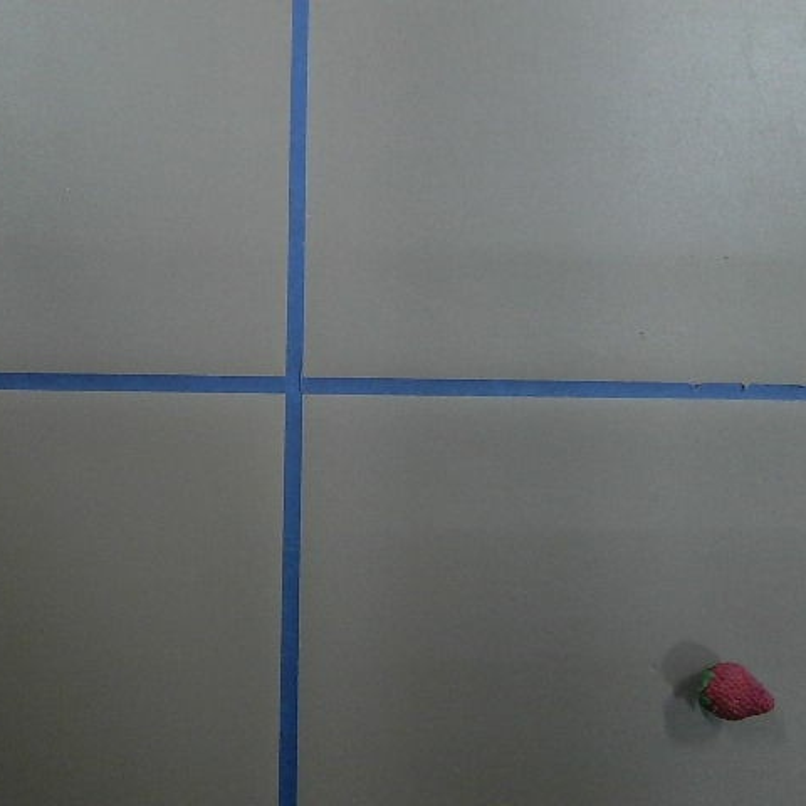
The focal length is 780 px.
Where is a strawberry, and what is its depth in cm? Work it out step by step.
Location: (731, 692)
Opposite edges: (699, 690), (766, 690)
Span in the image = 766 − 699 = 67 px
Real span ≈ 3.4 cm
Distance from the camera = focal length × real span ÷ span in the image = 780 × 3.4 ÷ 67 = 39.6 cm
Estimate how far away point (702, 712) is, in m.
0.442
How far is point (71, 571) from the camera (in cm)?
43.4
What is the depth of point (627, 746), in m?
0.438
